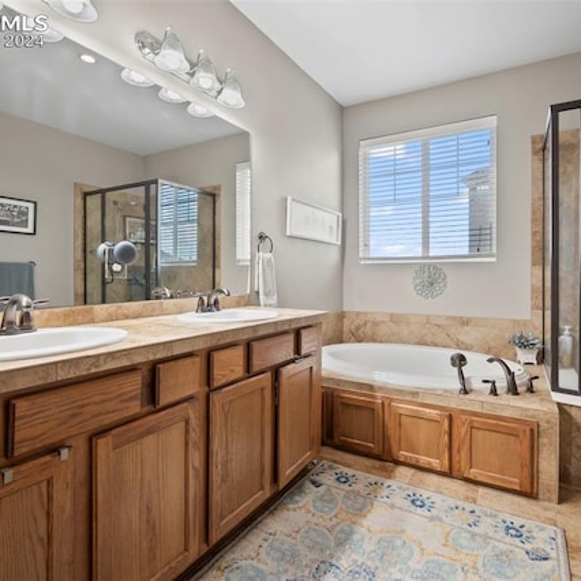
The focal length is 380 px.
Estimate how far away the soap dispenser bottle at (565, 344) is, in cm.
227.5
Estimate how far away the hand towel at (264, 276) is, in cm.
246.3
